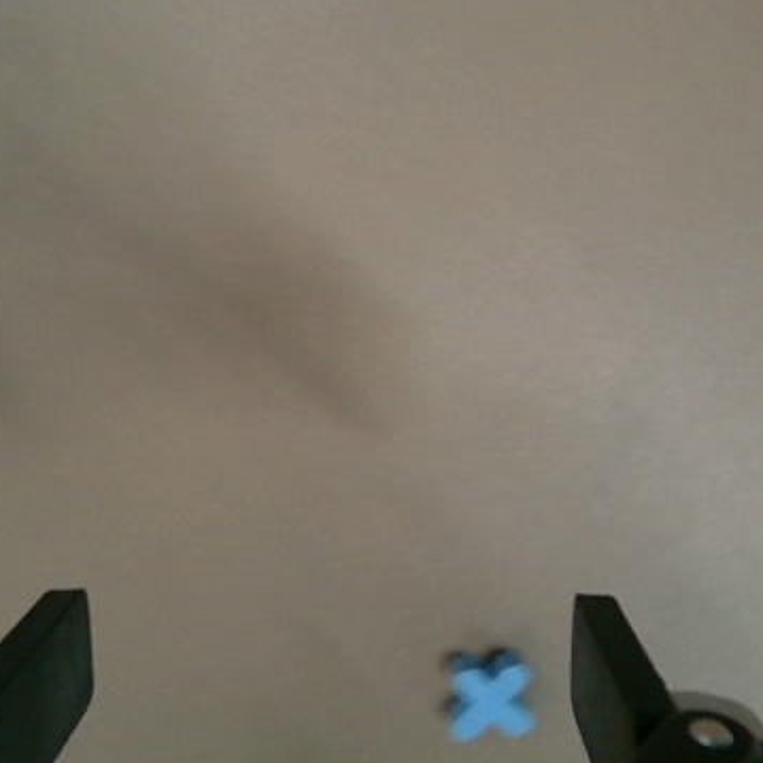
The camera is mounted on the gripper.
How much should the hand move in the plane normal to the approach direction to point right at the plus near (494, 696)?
Right 4.3 centimetres, down 5.4 centimetres
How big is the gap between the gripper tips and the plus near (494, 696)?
Approximately 10.3 centimetres
